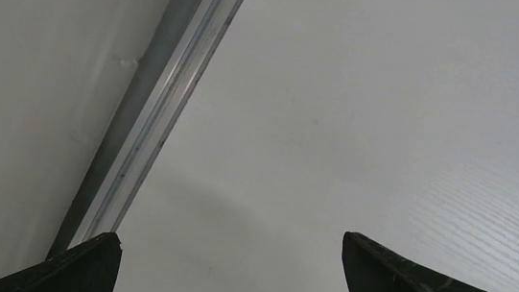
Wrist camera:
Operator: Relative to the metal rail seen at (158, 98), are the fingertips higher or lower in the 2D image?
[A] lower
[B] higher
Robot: A
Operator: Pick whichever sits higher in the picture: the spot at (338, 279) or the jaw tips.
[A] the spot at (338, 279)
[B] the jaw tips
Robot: B
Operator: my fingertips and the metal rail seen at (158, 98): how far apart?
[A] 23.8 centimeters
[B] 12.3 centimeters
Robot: A
